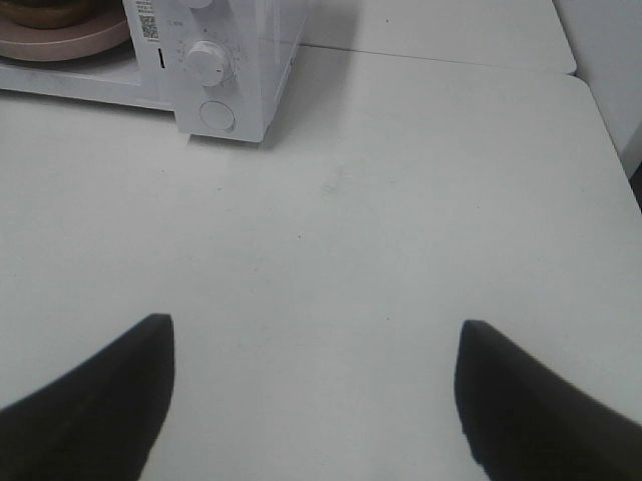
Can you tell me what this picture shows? It shows a mostly bare, pale grey surface seen from above, with two dark gripper fingers at the bottom and, toward the top left, part of a light grey device with knobs beside a brownish-pink round dish.
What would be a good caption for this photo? A gripper hovers over an empty pale surface near a grey device with knobs.
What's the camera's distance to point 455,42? 28.1 in.
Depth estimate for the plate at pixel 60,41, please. 20.8 in.
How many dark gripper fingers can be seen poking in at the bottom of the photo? There are two dark gripper fingers.
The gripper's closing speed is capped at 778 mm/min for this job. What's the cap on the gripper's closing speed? The closing speed is capped at 778 mm/min.
